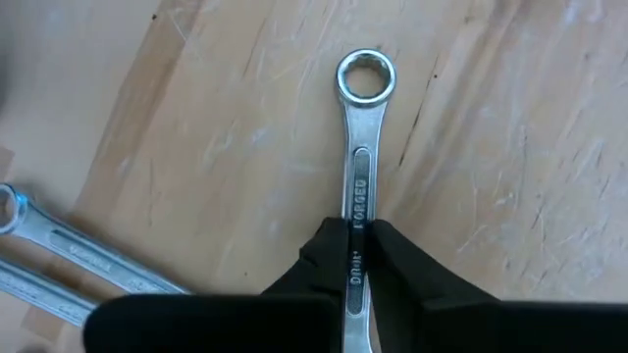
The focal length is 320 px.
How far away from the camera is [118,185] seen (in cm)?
10.0

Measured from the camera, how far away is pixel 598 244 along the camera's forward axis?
0.085 metres

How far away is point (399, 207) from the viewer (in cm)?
9.1

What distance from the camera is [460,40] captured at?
0.284 ft

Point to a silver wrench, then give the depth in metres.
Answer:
(358, 176), 0.091 metres

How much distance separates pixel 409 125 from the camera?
3.51 inches

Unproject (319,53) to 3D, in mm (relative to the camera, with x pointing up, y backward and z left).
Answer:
(36, -91, -1)

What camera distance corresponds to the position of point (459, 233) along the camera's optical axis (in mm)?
89

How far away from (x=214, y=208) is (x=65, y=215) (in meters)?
0.051

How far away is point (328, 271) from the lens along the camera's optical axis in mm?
66

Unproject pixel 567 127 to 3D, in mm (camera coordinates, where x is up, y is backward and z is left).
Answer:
(14, -85, -68)

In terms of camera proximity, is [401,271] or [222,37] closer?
[401,271]

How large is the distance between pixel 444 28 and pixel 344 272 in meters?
0.070

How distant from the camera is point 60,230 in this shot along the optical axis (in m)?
0.099

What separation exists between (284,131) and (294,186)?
1.6 centimetres

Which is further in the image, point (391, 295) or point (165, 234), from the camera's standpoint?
point (165, 234)

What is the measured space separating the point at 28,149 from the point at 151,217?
47 mm

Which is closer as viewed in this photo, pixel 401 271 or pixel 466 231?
pixel 401 271
